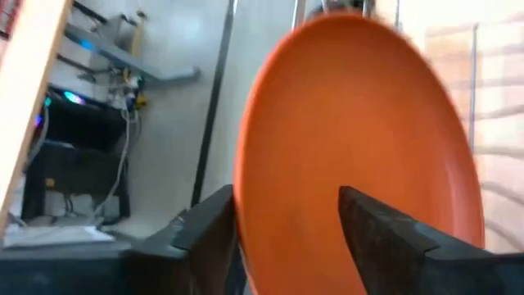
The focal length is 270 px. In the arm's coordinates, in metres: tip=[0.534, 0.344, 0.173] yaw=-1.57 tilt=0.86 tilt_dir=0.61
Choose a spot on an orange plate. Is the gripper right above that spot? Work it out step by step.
Orange plate: pixel (360, 132)
Going straight down, the gripper lands at: (311, 201)
Offset right in the picture ≈ 0.018 m
Offset up in the picture ≈ 0.043 m
Picture right, in the arm's axes = (cos(yaw), sin(yaw)) = (cos(-1.57), sin(-1.57)) = (0.001, -1.000)
Picture up, in the arm's axes = (-sin(yaw), cos(yaw)) = (1.000, 0.001)
Move = offset right × picture right + offset up × picture up = 0.018 × (0.001, -1.000) + 0.043 × (1.000, 0.001) = (0.043, -0.018) m
New position = tip + move = (0.534, 0.344) + (0.043, -0.018) = (0.577, 0.326) m
Distance to move = √(0.043² + (-0.018)²) = 0.047 m
Lined up (within 0.02 m)? 0.047 ≥ 0.02, so no
